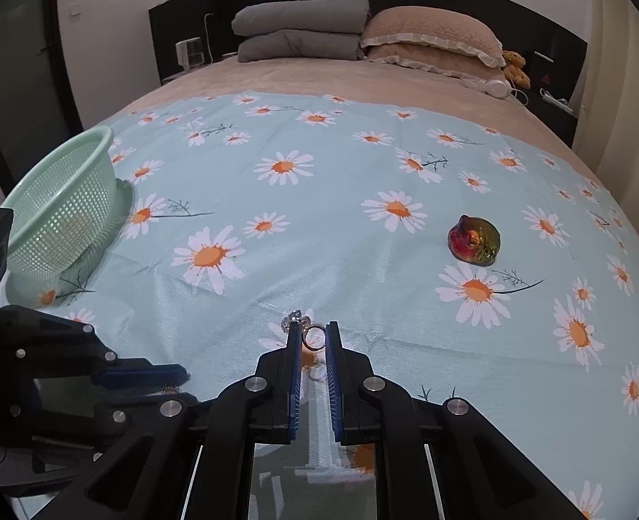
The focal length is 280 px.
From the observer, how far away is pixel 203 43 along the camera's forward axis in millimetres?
1259

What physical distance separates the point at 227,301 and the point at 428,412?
0.461 ft

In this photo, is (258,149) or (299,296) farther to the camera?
(258,149)

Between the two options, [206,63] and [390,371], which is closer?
[390,371]

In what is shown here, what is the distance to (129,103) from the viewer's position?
4.688ft

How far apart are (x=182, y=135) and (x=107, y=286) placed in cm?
27.2

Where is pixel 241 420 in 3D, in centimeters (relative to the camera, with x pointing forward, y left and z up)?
(6.1, 2.0, -4.2)

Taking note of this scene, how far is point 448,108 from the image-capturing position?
18.86 inches

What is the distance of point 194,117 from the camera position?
16.23 inches

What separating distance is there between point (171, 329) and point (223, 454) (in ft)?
0.431

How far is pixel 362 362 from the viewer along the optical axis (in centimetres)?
9.4

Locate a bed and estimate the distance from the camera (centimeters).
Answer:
[290, 75], 66.5 centimeters

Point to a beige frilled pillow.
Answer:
(435, 38)

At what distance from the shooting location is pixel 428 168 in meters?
0.285

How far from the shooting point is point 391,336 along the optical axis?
0.158 meters

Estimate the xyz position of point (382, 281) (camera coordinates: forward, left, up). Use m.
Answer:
(0.184, -0.042, -0.014)

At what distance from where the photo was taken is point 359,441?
2.54 inches

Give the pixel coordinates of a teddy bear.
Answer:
(516,66)

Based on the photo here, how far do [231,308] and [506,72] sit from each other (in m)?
1.613

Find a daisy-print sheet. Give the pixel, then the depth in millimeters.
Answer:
[308,214], 229 millimeters
